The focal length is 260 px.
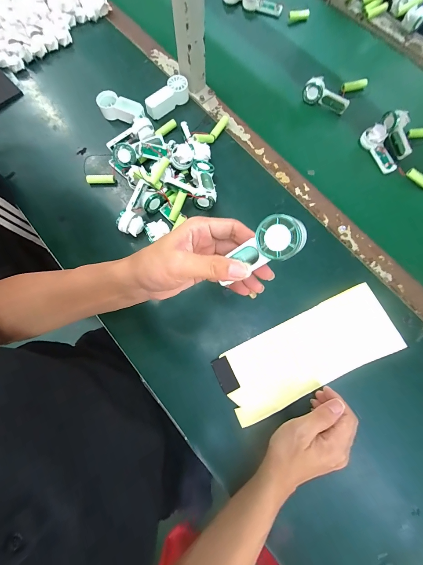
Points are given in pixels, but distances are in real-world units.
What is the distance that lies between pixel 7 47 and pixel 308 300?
0.865 m

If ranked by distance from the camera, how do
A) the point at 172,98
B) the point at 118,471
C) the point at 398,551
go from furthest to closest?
the point at 172,98 > the point at 398,551 > the point at 118,471

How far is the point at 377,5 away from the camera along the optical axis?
0.589m

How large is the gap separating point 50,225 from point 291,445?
51.9 centimetres

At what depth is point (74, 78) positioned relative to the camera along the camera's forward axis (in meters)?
0.588

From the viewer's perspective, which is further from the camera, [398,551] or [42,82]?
[42,82]

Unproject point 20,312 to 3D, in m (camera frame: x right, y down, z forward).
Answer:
(-0.233, 0.036, 0.317)

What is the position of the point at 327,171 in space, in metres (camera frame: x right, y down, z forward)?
(0.256, -0.247, 0.571)

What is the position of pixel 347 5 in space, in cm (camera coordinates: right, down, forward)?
(32.7, -66.7, 60.3)

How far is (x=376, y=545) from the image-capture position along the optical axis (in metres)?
0.370

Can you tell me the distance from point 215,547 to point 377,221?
1.936 feet

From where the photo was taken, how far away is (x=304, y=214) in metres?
0.476

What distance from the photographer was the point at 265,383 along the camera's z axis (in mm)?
409

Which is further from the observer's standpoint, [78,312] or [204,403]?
[204,403]

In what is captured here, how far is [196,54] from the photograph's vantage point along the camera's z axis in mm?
474

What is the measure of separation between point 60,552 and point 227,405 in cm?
24.0

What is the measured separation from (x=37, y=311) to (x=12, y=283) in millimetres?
60

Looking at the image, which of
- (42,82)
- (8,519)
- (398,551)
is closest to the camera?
(8,519)

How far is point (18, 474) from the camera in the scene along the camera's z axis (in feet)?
0.713

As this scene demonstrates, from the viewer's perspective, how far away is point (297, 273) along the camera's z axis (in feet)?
1.457

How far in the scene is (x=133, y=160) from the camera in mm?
469

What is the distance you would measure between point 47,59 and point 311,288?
0.777m
